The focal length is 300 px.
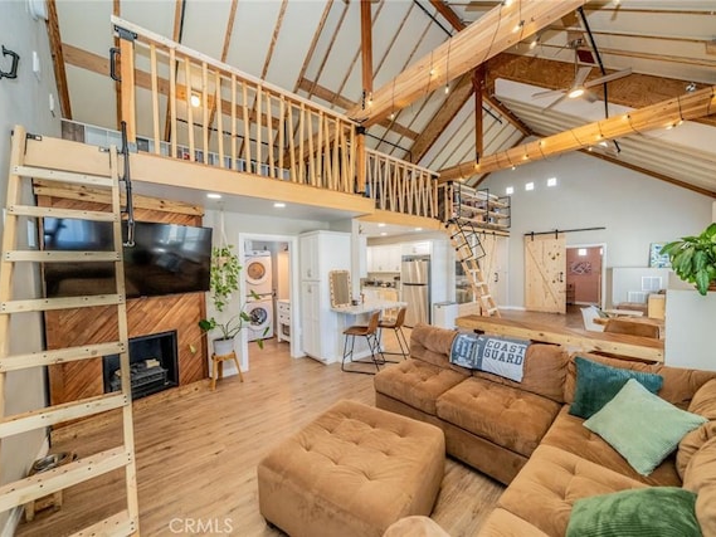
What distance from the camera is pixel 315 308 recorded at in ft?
15.5

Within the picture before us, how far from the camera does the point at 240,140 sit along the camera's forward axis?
5216 mm

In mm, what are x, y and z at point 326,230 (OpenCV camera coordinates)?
(-520, -622, 4874)

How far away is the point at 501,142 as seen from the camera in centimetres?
904

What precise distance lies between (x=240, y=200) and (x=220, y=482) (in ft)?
8.71

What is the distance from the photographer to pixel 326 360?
4.61m

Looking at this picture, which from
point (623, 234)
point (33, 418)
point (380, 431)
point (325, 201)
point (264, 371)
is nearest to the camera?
point (33, 418)

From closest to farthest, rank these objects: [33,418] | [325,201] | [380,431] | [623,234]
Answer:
1. [33,418]
2. [380,431]
3. [325,201]
4. [623,234]

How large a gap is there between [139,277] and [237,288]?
47.2 inches

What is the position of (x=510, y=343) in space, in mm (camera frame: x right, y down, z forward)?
(1326, 658, 2566)

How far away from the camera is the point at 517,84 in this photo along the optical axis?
6.27 meters

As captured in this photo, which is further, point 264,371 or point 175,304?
point 264,371

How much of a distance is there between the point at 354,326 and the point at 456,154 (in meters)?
6.56

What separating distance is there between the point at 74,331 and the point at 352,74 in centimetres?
546

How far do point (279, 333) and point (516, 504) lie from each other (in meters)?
5.20

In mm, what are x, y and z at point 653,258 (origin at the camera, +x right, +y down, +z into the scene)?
(7214, -245, 7167)

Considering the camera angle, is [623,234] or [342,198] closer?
[342,198]

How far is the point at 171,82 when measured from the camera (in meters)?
2.46

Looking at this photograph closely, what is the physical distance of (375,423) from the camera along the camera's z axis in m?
2.03

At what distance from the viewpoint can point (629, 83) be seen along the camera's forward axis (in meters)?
4.53

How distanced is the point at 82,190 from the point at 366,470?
12.0 feet

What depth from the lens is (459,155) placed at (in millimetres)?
8833

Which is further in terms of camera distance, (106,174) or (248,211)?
(248,211)
